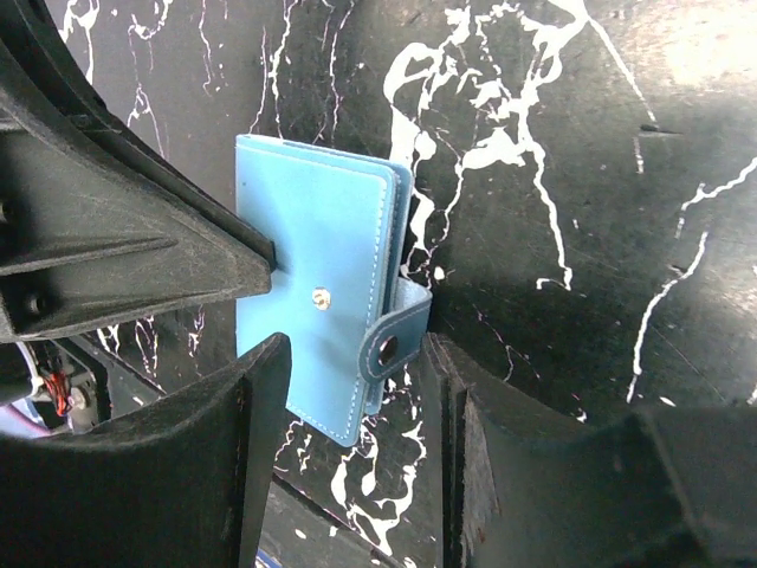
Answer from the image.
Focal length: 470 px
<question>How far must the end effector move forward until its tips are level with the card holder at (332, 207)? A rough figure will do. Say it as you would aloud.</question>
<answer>Thirty-six millimetres.</answer>
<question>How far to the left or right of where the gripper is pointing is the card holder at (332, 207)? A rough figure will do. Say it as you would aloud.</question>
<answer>Left by seven millimetres.</answer>
